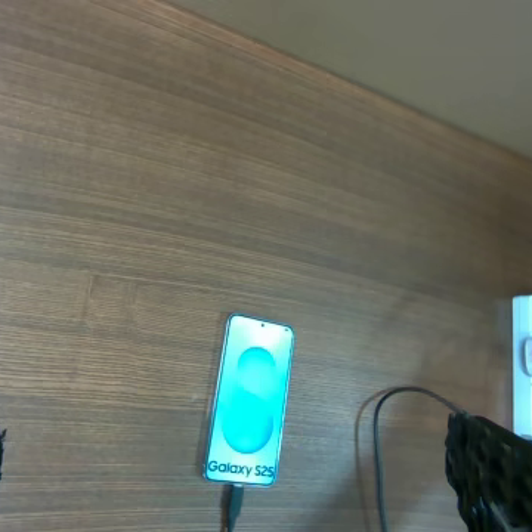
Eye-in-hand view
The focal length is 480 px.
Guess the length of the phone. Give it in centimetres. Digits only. 14.4
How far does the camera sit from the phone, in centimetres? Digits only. 42.9
